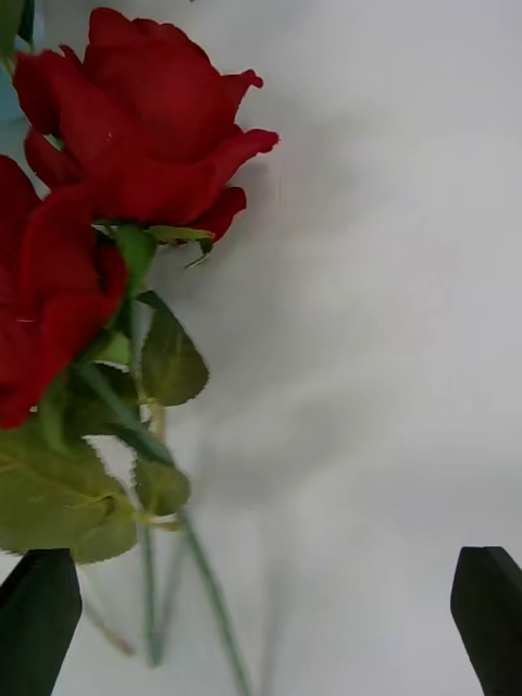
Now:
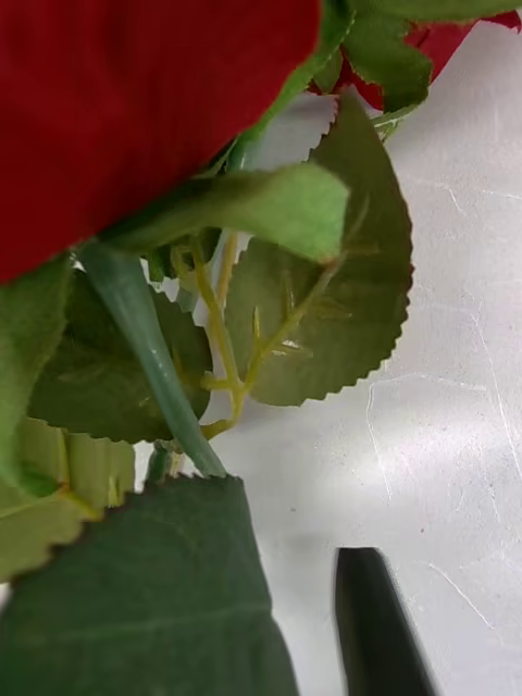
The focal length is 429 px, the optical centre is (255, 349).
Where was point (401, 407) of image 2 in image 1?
[264, 391]
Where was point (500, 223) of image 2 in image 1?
[282, 285]
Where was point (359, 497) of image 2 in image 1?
[258, 446]
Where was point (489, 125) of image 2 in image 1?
[262, 239]
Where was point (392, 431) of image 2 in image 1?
[263, 405]
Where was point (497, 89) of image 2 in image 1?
[260, 221]
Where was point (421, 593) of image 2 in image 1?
[307, 492]
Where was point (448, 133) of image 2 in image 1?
[244, 246]
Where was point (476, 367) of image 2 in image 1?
[294, 361]
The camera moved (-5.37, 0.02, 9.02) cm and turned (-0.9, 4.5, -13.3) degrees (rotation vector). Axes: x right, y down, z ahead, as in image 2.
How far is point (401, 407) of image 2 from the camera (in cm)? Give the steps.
Match in image 1: (264, 391)
Lens distortion: small
Without the rotation = (264, 391) rotated by (0.9, -4.5, 13.3) degrees = (221, 381)
Shift in x = 221 - 401 = -180 px
Pixels from centre = 221 - 255 = -34 px
Depth = (focal length * move right - pixels from centre * move ahead) / shift = (429 * (-5.37) - (-34) * 9.02) / (-180) = (-2303.73 - (-306.68)) / (-180) = -1997.05 / (-180) = 11.1 cm
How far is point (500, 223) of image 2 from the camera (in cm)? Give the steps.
Match in image 1: (282, 285)
Lens distortion: small
Without the rotation = (282, 285) rotated by (0.9, -4.5, 13.3) degrees = (263, 282)
Shift in x = 263 - 500 = -237 px
Pixels from centre = 263 - 255 = 8 px
Depth = (focal length * move right - pixels from centre * move ahead) / shift = (429 * (-5.37) - 8 * 9.02) / (-237) = (-2303.73 - 72.16) / (-237) = -2375.89 / (-237) = 10.0 cm
